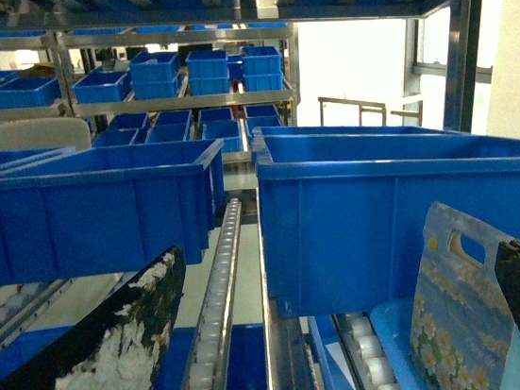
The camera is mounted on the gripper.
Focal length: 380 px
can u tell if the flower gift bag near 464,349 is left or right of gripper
Right.

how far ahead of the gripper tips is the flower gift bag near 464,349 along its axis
0.100 m.

